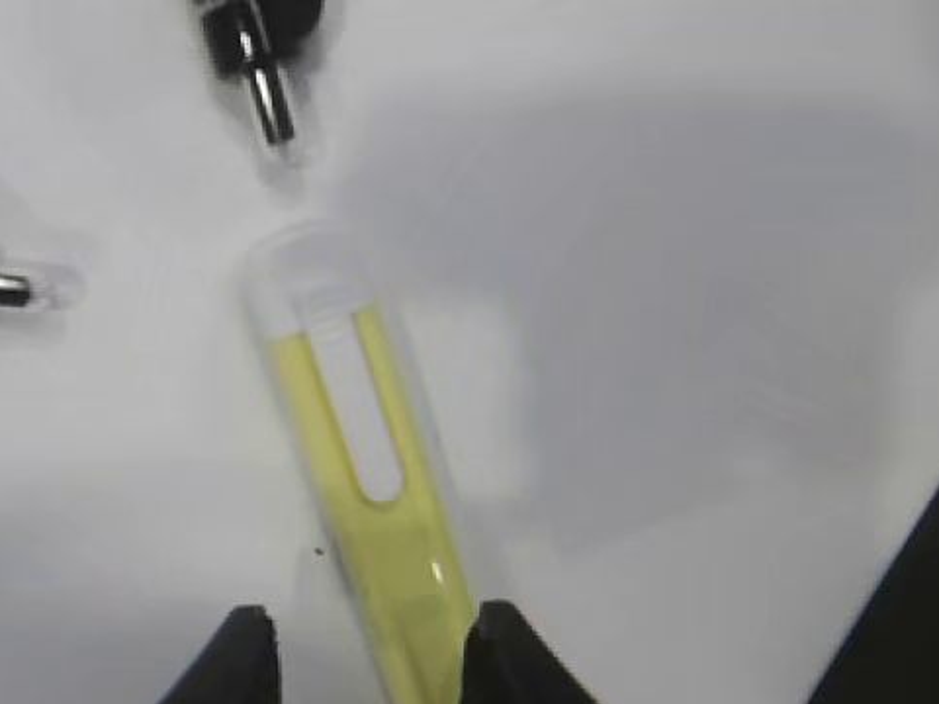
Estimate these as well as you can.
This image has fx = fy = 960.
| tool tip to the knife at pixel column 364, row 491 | 2cm |
